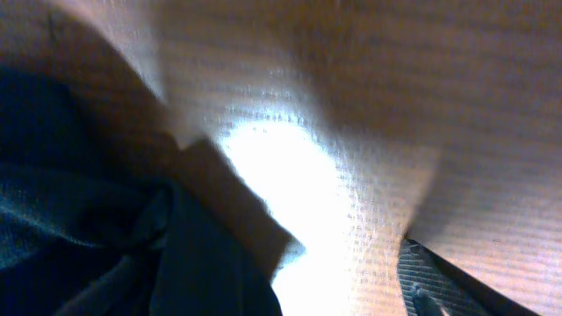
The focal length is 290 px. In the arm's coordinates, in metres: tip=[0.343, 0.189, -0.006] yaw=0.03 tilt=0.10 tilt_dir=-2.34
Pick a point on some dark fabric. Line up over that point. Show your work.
Dark fabric: pixel (118, 249)
Spot straight below the gripper: (279, 244)
Error right in the image ≈ -0.044 m
Error up in the image ≈ 0.016 m
Image right, in the arm's axes = (cos(yaw), sin(yaw)) = (cos(0.03), sin(0.03)) = (1.000, 0.030)
Image up, in the arm's axes = (-sin(yaw), cos(yaw)) = (-0.030, 1.000)
Move = error right × image right + error up × image up = -0.044 × (1.000, 0.030) + 0.016 × (-0.030, 1.000) = (-0.044, 0.015) m
Target = tip + move = (0.343, 0.189) + (-0.044, 0.015) = (0.299, 0.204) m
Length of the move = √((-0.044)² + 0.015²) = 0.046 m
Already lined up (within 0.02 m)? 0.046 ≥ 0.02, so no
